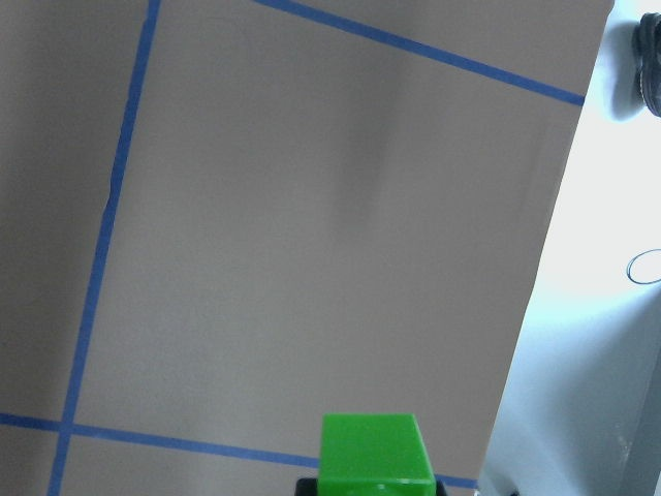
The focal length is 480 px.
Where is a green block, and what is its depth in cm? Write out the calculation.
Pixel: (373, 454)
Opposite edges: (320, 454), (427, 454)
Span in the image = 427 - 320 = 107 px
Real span ≈ 3.1 cm
Depth = focal length * real span / span in the image = 480 * 3.1 / 107 = 13.9 cm
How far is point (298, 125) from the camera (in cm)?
42.0
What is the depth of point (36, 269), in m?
0.396
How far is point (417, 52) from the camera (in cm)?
42.8
